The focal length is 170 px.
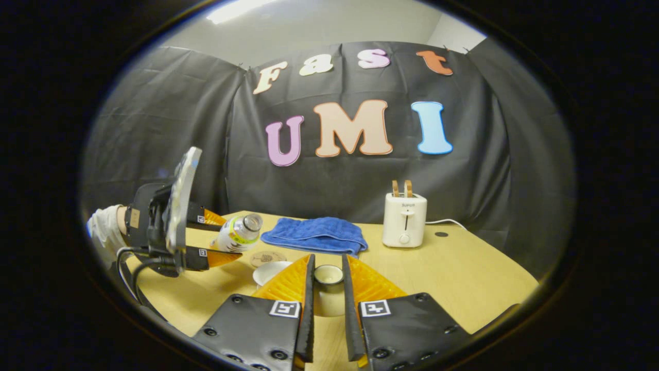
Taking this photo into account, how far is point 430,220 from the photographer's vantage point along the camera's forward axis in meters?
0.63

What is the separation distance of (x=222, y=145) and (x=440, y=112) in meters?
1.44

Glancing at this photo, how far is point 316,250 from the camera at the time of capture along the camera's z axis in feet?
1.42

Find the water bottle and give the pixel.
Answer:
[237,232]

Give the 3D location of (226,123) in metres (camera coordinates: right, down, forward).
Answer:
(-0.850, -0.609, 1.035)

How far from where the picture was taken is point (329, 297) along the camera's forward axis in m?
0.09

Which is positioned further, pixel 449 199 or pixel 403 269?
pixel 449 199

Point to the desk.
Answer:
(463,273)

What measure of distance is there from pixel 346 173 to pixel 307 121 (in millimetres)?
405

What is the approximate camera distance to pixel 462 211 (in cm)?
55.1

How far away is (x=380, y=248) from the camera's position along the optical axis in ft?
1.48

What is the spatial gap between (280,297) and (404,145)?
30.05 inches

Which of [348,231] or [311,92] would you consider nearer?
[348,231]

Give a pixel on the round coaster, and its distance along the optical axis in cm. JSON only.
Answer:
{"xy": [267, 257], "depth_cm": 37.3}

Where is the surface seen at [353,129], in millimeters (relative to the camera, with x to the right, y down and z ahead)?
(114, -334, 752)

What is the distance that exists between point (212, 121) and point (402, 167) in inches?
53.18

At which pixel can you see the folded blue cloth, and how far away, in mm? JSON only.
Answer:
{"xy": [315, 234], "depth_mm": 476}

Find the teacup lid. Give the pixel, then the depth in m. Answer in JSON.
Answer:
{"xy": [328, 286], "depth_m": 0.105}

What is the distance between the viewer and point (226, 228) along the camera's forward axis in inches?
8.54

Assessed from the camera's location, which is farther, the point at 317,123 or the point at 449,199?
the point at 317,123

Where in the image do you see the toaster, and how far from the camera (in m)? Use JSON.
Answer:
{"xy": [404, 220], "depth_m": 0.419}

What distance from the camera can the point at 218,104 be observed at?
93.1cm

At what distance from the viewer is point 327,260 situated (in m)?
0.39
